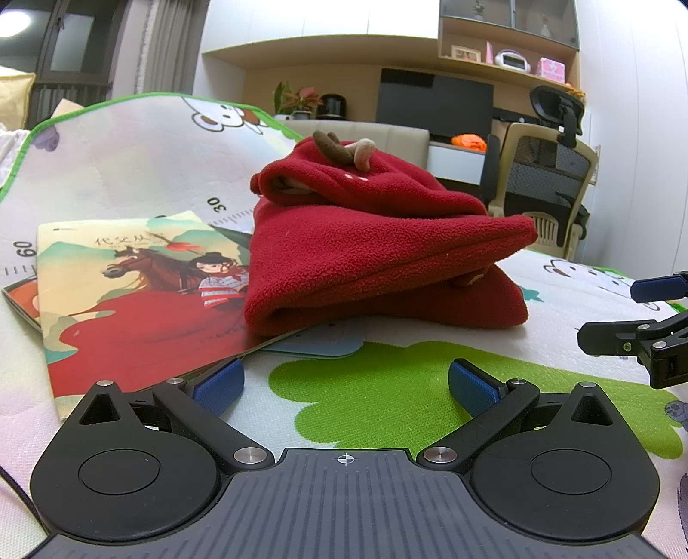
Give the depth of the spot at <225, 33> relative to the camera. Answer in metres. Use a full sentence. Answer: From the viewpoint of this photo, the spot at <225, 33> is 1.448m away.
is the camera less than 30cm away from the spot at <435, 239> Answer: yes
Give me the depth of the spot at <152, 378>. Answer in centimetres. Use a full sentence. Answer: The range from the camera to the spot at <152, 378> is 12.3cm.
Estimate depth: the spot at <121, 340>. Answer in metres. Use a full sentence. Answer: The z-distance from the camera to the spot at <121, 340> is 0.139m.
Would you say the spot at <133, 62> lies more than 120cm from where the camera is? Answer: yes
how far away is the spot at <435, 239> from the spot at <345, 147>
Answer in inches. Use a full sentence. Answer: The distance of the spot at <345, 147> from the spot at <435, 239> is about 5.9in.
